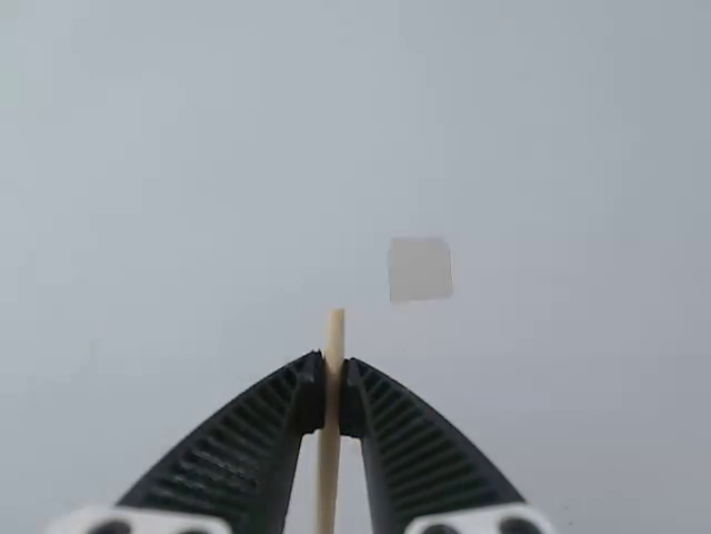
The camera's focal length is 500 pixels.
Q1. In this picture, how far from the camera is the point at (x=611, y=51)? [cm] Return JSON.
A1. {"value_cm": 43.5}

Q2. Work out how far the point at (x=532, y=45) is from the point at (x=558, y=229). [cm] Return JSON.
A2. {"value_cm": 16.5}

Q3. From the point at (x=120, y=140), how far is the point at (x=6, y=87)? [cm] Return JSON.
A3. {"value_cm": 13.1}

